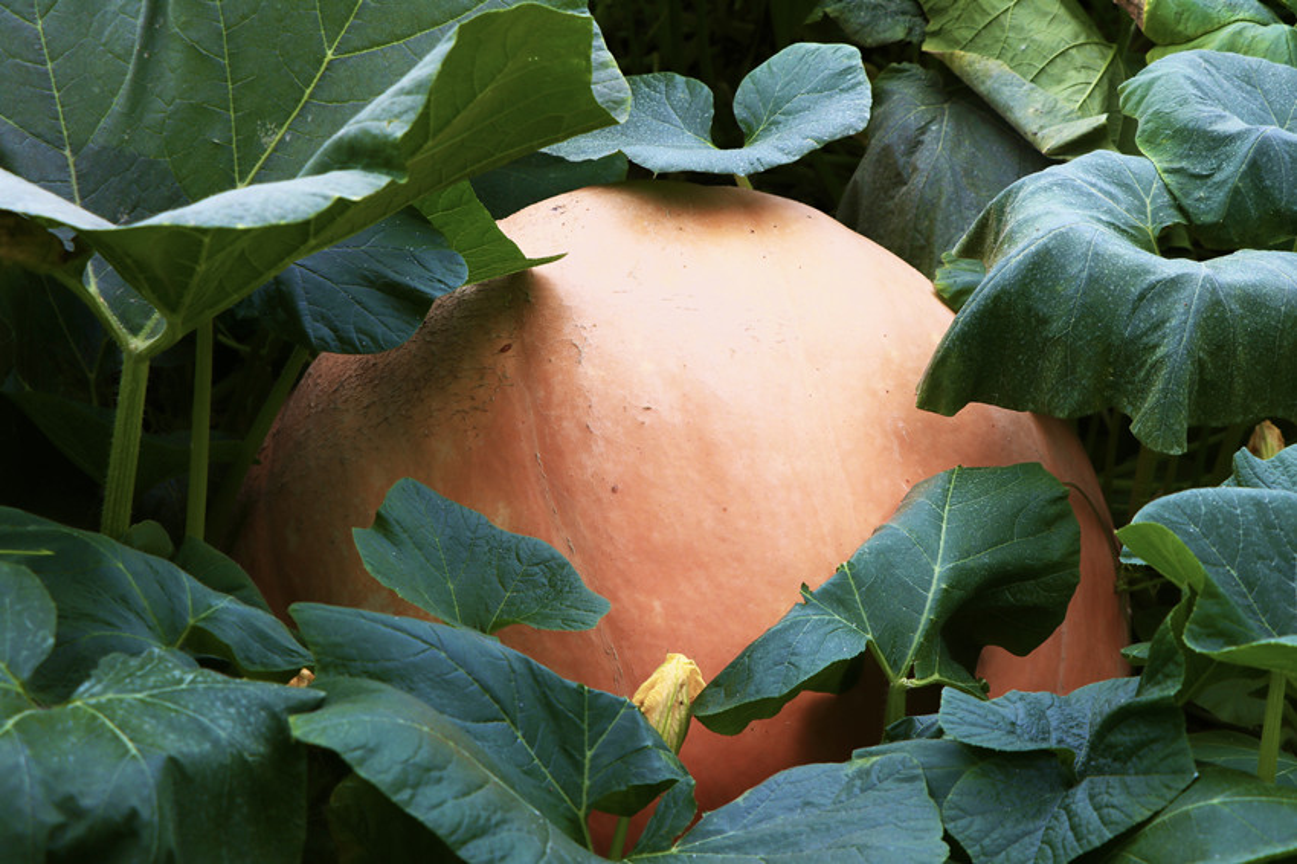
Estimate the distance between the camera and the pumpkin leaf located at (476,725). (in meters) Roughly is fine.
Approximately 1.2 m
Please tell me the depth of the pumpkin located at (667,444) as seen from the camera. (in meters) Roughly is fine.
Approximately 1.5 m
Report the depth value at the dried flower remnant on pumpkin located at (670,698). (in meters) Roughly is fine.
Approximately 1.3 m
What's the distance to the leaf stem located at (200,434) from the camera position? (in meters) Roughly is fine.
Approximately 1.4 m
